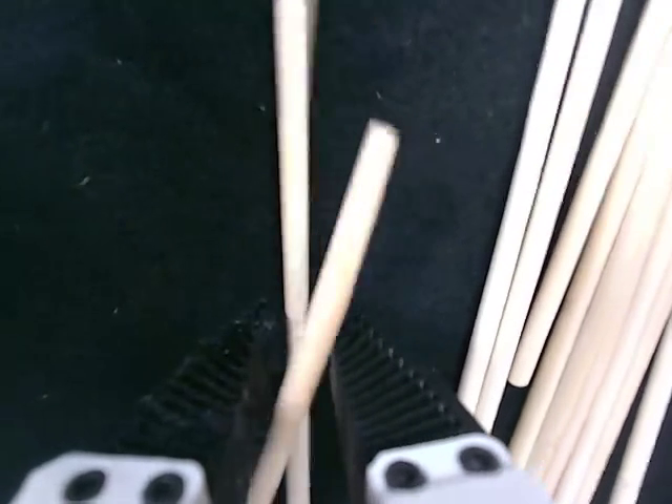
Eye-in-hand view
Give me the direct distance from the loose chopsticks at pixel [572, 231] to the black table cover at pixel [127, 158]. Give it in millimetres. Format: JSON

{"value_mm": 110}

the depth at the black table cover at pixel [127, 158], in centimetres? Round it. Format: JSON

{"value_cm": 11}

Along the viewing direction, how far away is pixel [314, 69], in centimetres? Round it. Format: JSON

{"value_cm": 11}

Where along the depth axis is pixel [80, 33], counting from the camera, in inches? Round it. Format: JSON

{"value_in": 4}

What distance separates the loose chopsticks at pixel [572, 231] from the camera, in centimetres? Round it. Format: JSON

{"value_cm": 12}

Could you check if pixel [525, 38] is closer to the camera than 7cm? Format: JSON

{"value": false}

